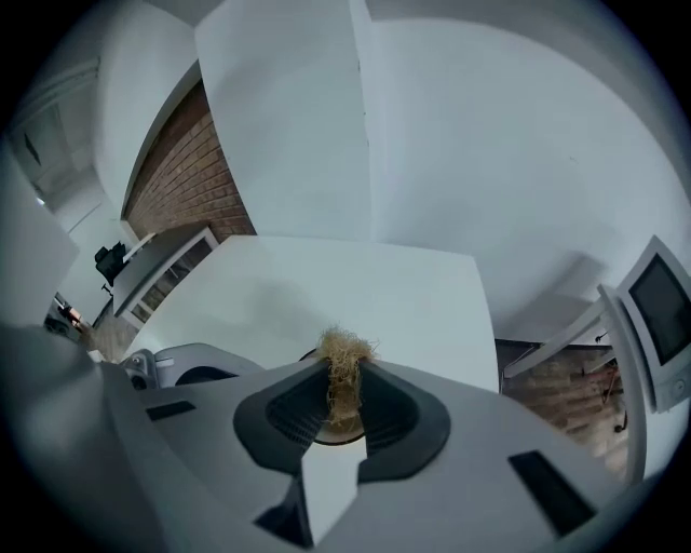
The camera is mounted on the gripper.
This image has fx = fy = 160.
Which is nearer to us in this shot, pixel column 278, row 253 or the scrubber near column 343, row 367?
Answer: That would be the scrubber near column 343, row 367.
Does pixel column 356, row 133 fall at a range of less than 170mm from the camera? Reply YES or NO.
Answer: NO
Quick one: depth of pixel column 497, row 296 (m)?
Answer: 0.556m from the camera.
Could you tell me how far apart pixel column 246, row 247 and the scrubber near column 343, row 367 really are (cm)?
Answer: Around 51.0cm.
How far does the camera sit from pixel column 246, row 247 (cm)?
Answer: It's 47.2cm away.
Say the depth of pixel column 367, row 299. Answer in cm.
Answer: Pixel column 367, row 299 sits about 29.9cm away.
